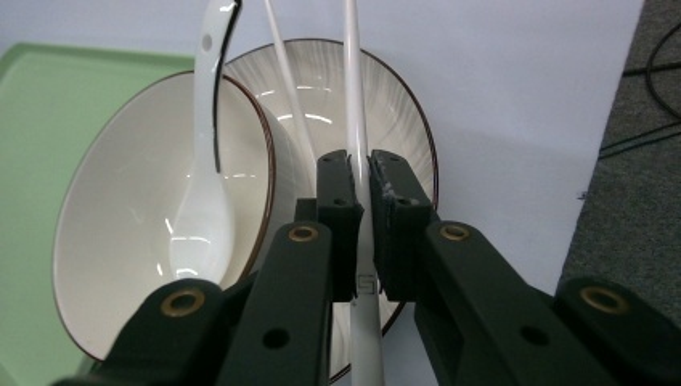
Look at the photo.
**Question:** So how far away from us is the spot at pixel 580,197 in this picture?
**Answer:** about 14cm

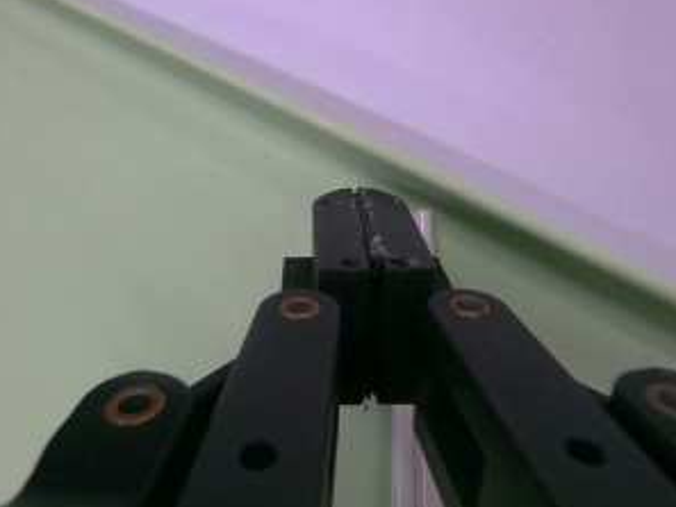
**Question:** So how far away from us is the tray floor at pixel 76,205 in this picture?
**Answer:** about 15cm

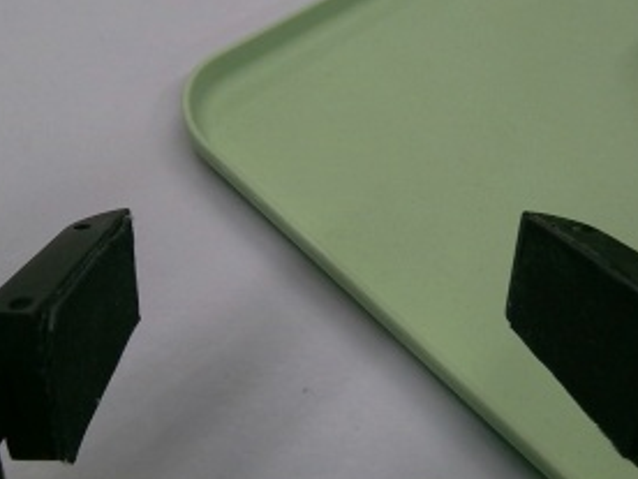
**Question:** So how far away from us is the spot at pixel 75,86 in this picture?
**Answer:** about 19cm

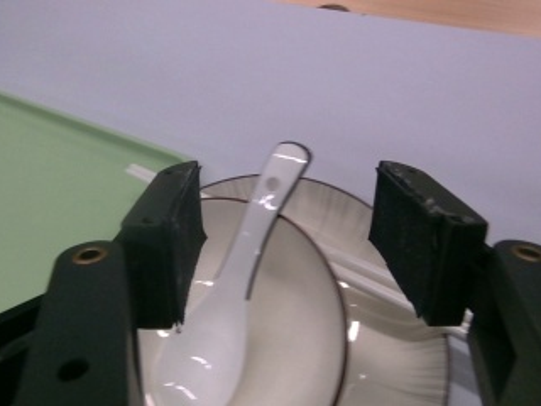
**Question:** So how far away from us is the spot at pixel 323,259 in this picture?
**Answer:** about 14cm

